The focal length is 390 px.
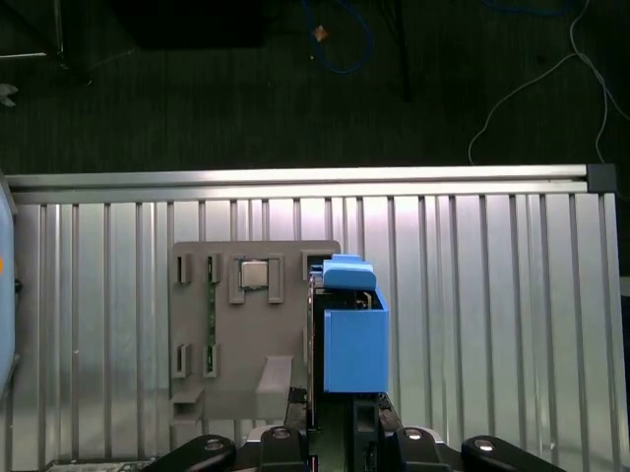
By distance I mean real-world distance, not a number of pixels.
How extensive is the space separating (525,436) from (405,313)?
219 millimetres

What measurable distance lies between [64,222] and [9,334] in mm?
141

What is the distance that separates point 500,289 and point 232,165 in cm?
99.7

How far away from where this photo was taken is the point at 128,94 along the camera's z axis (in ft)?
4.235

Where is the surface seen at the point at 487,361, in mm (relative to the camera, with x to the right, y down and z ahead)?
(218, 153, 489)

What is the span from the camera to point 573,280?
497 millimetres

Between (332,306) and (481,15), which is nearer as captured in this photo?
(332,306)

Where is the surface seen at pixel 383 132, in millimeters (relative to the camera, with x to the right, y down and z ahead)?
(231, -366, 1315)

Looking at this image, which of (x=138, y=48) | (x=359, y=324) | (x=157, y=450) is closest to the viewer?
(x=359, y=324)

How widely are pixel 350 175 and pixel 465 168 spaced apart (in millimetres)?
147

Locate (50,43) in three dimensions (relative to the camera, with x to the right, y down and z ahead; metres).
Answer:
(-0.764, -0.568, 1.112)

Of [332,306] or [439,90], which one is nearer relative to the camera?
[332,306]

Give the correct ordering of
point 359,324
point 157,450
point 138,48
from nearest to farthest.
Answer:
point 359,324 < point 157,450 < point 138,48

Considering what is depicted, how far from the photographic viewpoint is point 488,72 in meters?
1.342

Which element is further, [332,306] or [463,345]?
[463,345]

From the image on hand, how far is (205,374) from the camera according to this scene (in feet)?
1.472

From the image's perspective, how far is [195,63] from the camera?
51.25 inches

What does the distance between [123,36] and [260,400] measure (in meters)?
1.402

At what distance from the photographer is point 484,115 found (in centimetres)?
133.4

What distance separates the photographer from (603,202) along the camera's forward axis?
50.5 cm

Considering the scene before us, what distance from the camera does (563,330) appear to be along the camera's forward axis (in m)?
0.494

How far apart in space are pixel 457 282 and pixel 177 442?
39.8cm

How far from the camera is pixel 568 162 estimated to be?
4.389 ft
